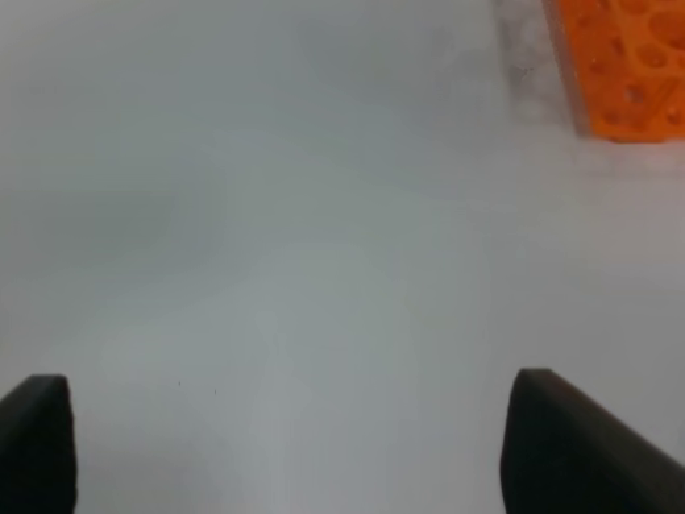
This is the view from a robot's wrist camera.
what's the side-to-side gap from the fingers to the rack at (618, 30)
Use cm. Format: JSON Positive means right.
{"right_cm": 17.0}

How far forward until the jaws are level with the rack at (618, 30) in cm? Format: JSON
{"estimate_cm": 30.4}

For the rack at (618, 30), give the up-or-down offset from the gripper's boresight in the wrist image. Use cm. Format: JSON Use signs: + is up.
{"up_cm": 1.2}

